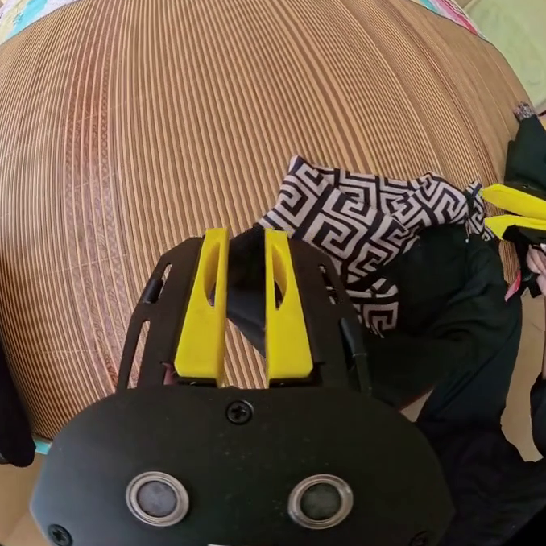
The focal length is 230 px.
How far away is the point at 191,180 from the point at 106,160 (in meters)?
0.103

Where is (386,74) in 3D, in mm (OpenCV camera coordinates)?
(200, -310, 255)

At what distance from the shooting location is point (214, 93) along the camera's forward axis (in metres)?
0.201

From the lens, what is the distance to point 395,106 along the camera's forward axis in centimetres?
25.7

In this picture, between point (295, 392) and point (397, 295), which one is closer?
point (295, 392)

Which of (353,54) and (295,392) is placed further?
(353,54)

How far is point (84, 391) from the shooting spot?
0.185m

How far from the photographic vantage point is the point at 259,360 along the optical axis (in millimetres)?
219

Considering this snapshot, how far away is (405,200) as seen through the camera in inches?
9.11

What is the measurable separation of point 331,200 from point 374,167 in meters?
0.095

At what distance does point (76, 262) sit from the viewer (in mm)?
180

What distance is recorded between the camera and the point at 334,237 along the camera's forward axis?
8.30 inches

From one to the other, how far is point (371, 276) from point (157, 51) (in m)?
0.384

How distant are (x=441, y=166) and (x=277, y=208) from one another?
0.947 feet

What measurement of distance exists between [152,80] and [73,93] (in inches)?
4.72

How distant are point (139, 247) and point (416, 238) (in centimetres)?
29.9

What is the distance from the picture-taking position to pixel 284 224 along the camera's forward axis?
20.1 cm

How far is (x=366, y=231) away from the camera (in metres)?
0.214

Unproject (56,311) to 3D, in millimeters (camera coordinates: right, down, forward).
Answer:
(-229, 53, 176)

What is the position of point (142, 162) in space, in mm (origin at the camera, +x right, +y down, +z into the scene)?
(-132, -110, 189)

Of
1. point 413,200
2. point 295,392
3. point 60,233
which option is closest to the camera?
point 295,392

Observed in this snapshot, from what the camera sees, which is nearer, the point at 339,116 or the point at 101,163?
the point at 101,163

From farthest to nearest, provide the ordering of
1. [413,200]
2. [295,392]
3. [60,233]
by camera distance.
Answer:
1. [413,200]
2. [60,233]
3. [295,392]
